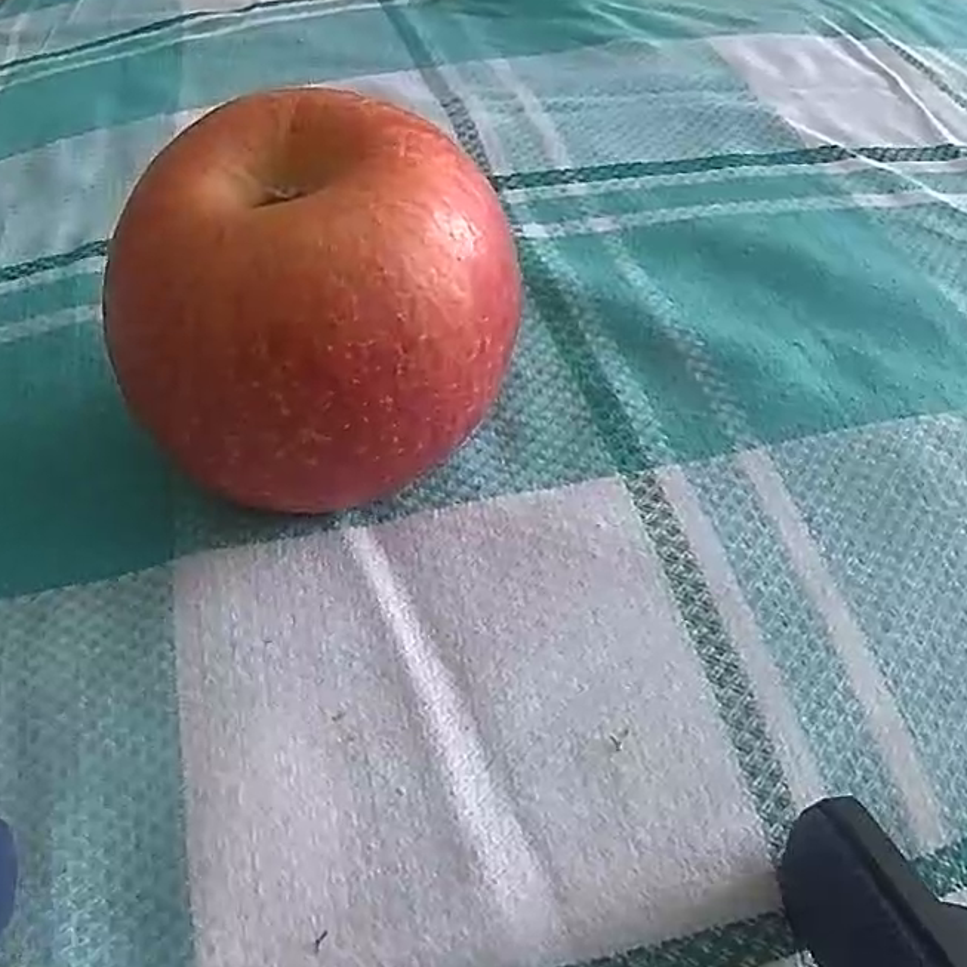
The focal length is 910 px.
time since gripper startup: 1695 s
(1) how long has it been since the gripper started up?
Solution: 1695 seconds
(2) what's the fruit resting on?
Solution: the apple is sitting on a green and white checked cloth.
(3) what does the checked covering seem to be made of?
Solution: woven fabric
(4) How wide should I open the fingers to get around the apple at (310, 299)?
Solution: It's about 6.4 centimeters across.
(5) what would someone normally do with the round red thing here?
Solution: eat it
